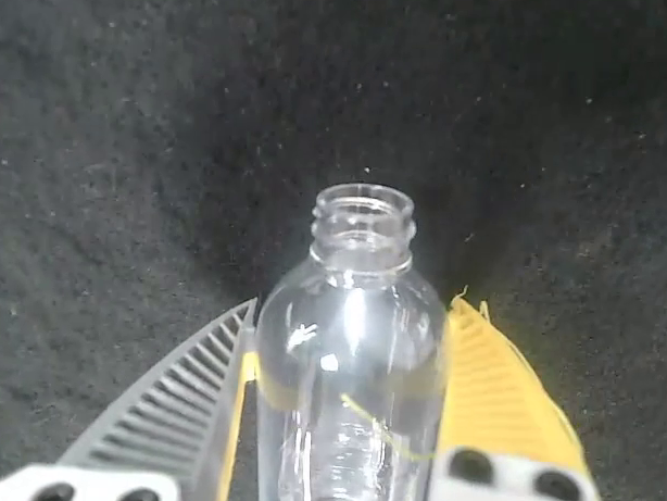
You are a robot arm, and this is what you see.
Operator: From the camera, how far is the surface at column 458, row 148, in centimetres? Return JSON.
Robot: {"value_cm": 10.9}
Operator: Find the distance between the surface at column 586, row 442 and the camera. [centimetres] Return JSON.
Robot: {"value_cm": 14.4}
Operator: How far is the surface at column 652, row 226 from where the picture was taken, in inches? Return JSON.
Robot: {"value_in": 4.6}
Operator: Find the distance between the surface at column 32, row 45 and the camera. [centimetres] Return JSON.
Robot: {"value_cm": 10.1}
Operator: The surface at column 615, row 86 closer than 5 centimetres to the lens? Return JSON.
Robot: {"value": false}
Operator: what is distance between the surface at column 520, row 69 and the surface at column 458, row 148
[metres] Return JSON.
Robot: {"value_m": 0.019}
